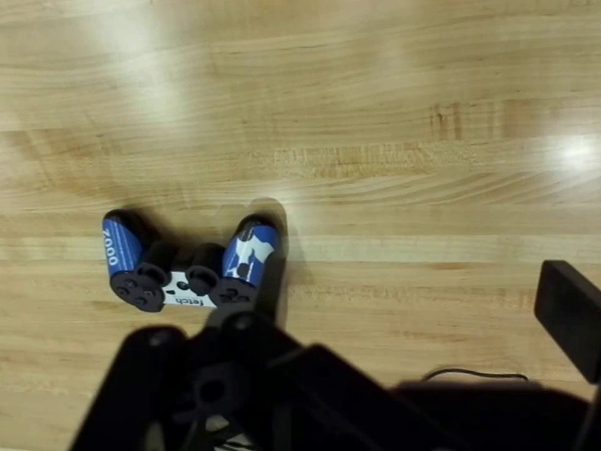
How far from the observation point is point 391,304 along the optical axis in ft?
1.323

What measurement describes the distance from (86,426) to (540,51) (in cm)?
30.2

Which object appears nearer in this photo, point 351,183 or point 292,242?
point 351,183

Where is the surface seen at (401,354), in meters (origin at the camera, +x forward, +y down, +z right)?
(0.431, 0.123, 0.096)

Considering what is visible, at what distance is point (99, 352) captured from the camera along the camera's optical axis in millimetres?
531

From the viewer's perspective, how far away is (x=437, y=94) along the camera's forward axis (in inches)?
11.86

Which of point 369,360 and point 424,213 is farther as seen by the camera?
point 369,360

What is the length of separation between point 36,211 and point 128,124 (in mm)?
144

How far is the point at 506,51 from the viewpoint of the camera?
0.914 feet

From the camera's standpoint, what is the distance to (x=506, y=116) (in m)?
0.299

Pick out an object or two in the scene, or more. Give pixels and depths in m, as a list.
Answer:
- game controller [184, 292]: 0.393 m

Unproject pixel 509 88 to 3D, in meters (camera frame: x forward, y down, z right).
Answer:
(0.289, -0.089, 0.135)

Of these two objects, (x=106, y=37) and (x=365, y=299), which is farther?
(x=365, y=299)

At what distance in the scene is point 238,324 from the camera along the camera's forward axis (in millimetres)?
112

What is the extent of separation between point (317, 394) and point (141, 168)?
0.342 m

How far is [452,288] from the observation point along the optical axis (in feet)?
1.246

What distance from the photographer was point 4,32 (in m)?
0.349

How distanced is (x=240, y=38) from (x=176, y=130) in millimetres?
90
